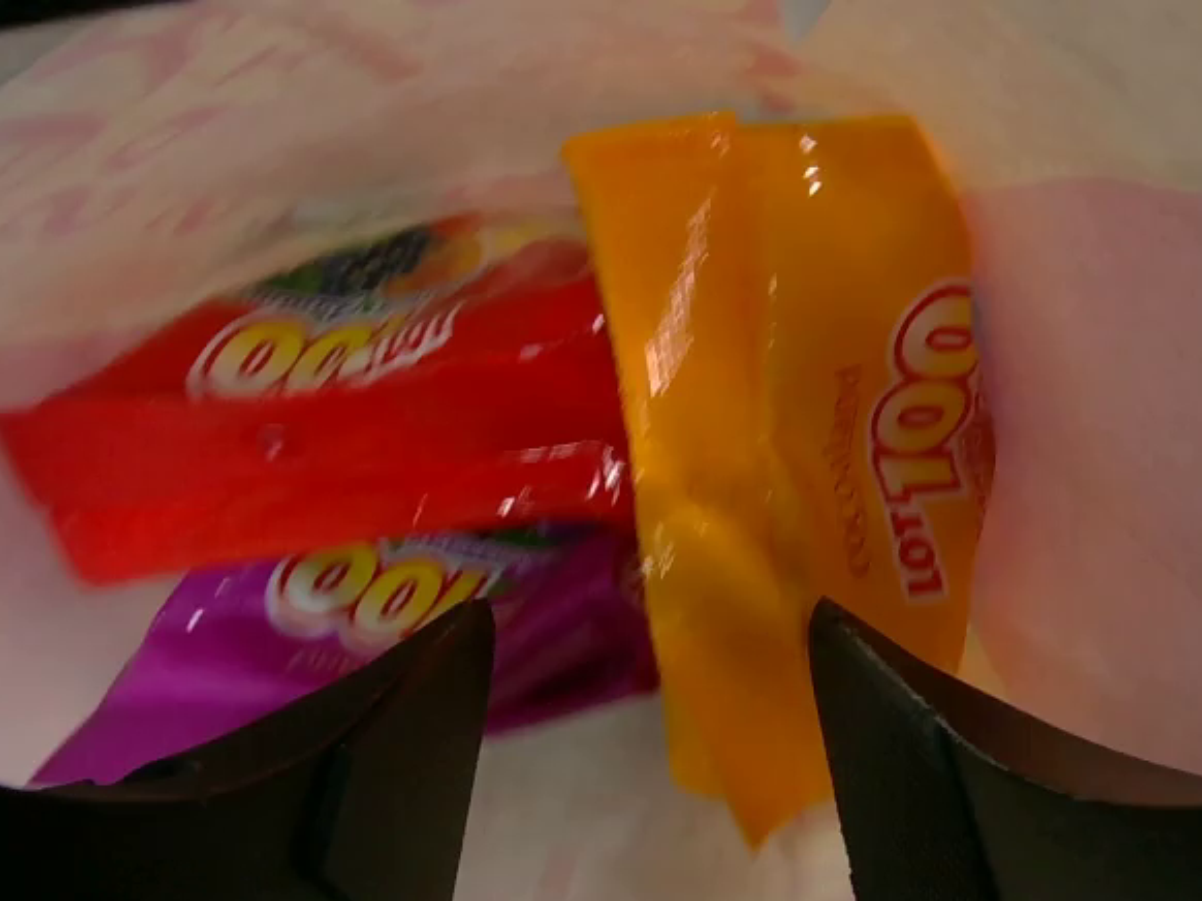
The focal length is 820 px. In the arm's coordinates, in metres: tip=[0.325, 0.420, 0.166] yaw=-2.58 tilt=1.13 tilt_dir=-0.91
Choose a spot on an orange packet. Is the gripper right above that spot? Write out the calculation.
Orange packet: pixel (785, 263)
Where the gripper would land: (649, 609)
Error right in the image ~ 0.028 m
Error up in the image ~ 0.064 m
Image right, in the arm's axes = (cos(yaw), sin(yaw)) = (cos(-2.58), sin(-2.58)) = (-0.846, -0.533)
Image up, in the arm's axes = (-sin(yaw), cos(yaw)) = (0.533, -0.846)
Move = error right * image right + error up * image up = 0.028 * (-0.846, -0.533) + 0.064 * (0.533, -0.846) = (0.010, -0.069) m
Target = tip + move = (0.325, 0.420) + (0.010, -0.069) = (0.335, 0.351) m
Length of the move = sqrt(0.010**2 + (-0.069)**2) = 0.070 m
Lined up (within 0.02 m)? 0.070 >= 0.02, so no
